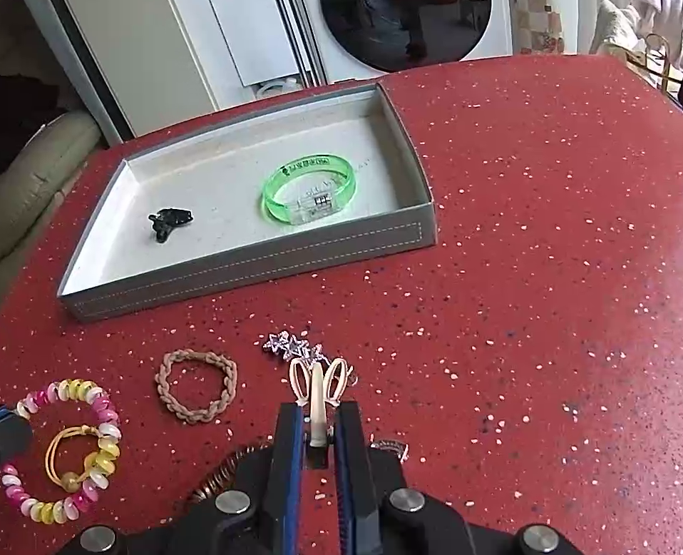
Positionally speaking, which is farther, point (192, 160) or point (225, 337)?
point (192, 160)

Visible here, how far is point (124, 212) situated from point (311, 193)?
208mm

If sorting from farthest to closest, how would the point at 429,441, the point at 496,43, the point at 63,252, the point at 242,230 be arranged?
1. the point at 496,43
2. the point at 63,252
3. the point at 242,230
4. the point at 429,441

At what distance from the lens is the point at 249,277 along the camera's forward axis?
29.6cm

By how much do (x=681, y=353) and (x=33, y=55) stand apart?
169.7cm

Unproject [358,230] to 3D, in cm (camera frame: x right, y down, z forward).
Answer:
(1.1, -3.0, 27.5)

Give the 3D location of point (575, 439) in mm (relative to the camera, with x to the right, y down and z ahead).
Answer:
(118, 77, 185)

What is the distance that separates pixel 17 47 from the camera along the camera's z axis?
1042 millimetres

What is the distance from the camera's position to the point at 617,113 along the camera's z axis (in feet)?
1.20

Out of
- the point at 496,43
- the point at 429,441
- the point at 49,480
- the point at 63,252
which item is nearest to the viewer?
the point at 429,441

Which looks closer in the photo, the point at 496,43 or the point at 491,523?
the point at 491,523

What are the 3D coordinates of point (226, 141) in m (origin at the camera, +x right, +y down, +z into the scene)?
(-0.119, -0.144, 0.436)

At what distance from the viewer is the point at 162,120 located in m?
1.06

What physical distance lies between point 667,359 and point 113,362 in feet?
1.19

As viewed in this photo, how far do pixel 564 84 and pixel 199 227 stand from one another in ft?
1.37

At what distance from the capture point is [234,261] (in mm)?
284

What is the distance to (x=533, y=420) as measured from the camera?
0.647 ft

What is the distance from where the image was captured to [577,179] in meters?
0.31

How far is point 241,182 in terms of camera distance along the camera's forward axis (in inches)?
15.49

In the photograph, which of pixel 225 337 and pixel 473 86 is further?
pixel 473 86

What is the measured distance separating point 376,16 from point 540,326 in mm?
1179

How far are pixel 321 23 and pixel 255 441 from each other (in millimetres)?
1225

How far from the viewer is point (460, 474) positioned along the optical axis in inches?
7.40
